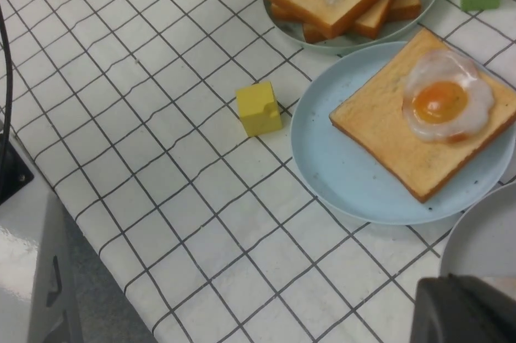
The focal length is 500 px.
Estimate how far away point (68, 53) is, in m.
0.607
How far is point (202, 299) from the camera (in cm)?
42.7
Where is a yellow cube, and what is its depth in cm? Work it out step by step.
Position in the image: (260, 107)
Edges: (251, 85), (264, 134)
Size in the image = sqrt((264 - 251)**2 + (134 - 85)**2) = 51 px
Actual size ~ 4.8 cm
Distance = focal length * actual size / size in the image = 500 * 4.8 / 51 = 47.1 cm
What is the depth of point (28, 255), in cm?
49.5
